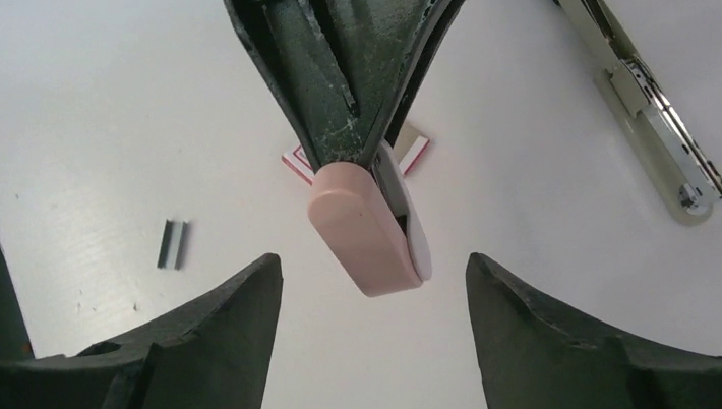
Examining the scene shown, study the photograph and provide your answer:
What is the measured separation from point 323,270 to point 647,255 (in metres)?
0.262

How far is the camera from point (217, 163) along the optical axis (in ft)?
1.108

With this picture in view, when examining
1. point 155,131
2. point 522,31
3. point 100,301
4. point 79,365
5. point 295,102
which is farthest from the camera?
point 522,31

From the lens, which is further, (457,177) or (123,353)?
(457,177)

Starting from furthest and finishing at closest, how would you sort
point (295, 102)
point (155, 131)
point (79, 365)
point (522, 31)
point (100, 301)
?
point (522, 31) > point (155, 131) > point (100, 301) > point (295, 102) > point (79, 365)

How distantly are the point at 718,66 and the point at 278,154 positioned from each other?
408 millimetres

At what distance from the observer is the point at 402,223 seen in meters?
0.177

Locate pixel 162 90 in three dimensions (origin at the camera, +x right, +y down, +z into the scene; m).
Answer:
(-0.155, -0.089, 0.348)

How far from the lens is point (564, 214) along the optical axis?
0.347 metres

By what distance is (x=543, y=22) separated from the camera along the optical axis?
38.8 centimetres

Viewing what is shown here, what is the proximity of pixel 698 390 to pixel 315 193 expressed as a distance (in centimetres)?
11.2

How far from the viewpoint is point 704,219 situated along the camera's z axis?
35.2 cm

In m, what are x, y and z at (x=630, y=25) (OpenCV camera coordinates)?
(0.251, -0.166, 0.394)

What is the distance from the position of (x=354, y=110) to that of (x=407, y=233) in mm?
55

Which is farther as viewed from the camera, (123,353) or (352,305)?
(352,305)

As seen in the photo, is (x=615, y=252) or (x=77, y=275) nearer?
(x=77, y=275)

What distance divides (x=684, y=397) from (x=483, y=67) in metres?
0.362

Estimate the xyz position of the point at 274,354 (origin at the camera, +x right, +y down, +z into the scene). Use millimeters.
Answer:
(-61, 106, 308)

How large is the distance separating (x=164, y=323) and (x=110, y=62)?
0.333 m

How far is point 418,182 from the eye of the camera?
345 millimetres

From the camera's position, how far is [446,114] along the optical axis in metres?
0.360

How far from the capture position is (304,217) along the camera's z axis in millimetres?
332

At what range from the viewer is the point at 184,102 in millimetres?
347
